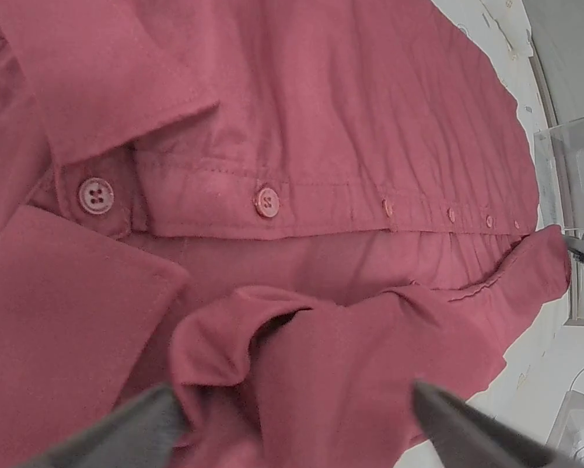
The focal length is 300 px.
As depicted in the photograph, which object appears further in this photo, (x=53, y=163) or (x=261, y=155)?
(x=261, y=155)

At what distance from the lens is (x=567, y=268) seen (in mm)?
376

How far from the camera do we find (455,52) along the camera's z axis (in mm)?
285

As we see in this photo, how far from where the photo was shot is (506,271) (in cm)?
27.1

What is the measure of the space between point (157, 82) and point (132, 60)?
0.43 inches

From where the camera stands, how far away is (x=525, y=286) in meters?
0.296

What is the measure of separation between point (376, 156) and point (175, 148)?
0.407 feet

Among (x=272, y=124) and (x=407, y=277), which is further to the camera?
(x=407, y=277)

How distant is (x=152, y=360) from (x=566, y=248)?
56.5 cm

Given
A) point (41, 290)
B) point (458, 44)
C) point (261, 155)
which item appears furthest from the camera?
point (458, 44)

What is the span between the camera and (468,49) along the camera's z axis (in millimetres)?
303

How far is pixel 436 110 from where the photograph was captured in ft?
0.794

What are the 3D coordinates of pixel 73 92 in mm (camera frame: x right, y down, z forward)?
(-57, -37, 64)

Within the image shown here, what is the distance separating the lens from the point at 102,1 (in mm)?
72

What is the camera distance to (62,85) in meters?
0.062

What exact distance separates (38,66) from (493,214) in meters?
0.374

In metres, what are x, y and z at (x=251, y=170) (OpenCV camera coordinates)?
(-0.015, -0.023, 0.110)

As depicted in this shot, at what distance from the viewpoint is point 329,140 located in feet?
0.479

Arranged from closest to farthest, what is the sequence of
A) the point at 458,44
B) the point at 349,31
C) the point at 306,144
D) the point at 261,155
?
the point at 261,155 → the point at 306,144 → the point at 349,31 → the point at 458,44

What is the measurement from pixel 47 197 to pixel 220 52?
72 millimetres

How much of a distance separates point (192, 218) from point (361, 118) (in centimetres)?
12.1

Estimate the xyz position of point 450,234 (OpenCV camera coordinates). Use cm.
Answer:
(12.9, 0.0, 22.9)
